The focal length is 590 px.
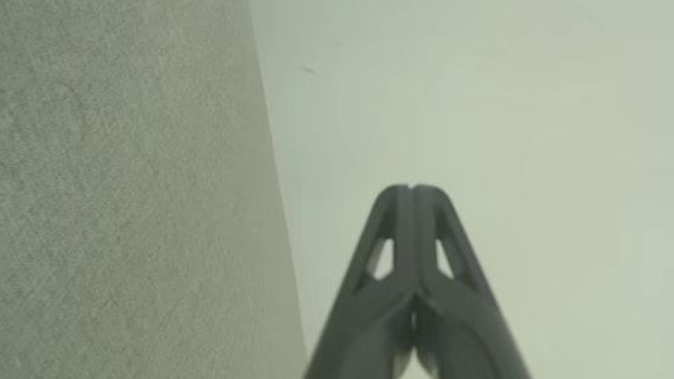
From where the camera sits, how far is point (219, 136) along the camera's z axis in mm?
364

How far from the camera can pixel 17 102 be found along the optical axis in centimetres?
18.2

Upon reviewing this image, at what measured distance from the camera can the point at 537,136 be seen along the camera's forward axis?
527mm

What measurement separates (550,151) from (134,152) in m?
0.402

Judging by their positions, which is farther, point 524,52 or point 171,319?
point 524,52

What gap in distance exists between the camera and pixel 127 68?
0.246 meters

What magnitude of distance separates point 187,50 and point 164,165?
67 millimetres

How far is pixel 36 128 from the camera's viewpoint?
0.629 feet

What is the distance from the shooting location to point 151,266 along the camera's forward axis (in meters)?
0.272

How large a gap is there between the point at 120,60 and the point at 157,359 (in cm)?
13.8

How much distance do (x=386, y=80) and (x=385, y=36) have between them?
1.62 inches

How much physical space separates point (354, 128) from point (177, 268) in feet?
0.992

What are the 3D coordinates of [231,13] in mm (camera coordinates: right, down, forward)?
(-68, -116, 384)

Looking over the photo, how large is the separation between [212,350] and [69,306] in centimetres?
15.3

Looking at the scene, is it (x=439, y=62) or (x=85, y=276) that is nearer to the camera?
(x=85, y=276)

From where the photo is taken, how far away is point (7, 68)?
178mm

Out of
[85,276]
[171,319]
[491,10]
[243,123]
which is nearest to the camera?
[85,276]

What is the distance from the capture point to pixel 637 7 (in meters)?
0.450

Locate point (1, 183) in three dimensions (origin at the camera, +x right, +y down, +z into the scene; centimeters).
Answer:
(-9.9, -0.2, 17.9)

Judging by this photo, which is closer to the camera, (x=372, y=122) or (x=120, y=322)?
(x=120, y=322)

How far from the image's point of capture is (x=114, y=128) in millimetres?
237

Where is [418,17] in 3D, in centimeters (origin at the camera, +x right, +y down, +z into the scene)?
(7.3, -15.0, 49.5)

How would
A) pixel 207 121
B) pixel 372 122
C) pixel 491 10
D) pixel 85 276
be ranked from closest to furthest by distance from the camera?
pixel 85 276
pixel 207 121
pixel 491 10
pixel 372 122
